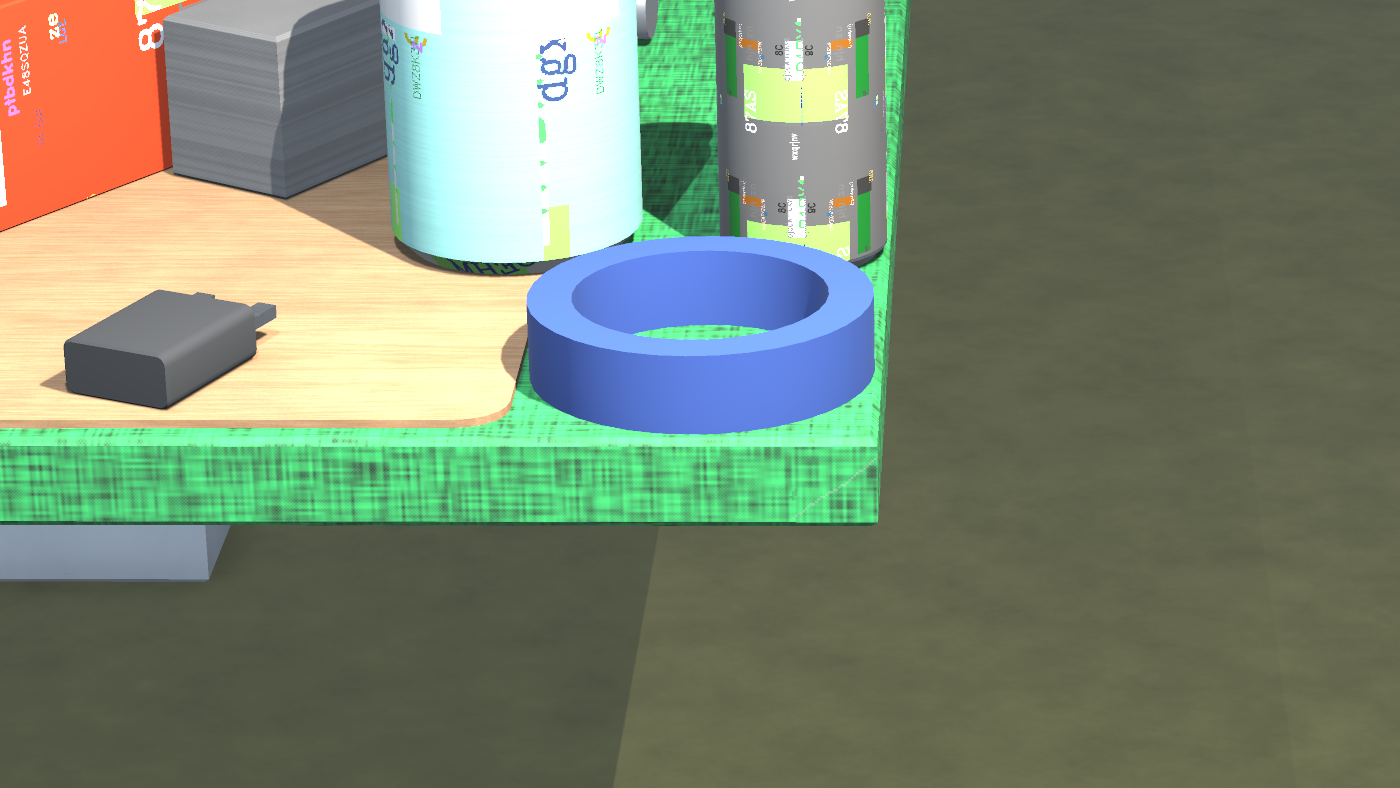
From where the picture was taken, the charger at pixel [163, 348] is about 1.31 m away.
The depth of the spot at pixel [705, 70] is 1.62 m.
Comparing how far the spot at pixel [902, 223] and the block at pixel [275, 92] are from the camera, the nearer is the block at pixel [275, 92].
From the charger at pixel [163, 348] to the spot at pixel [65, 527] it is 2.21 m.
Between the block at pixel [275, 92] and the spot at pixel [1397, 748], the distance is 1.85 m.
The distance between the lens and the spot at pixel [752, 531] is 3.57 m.
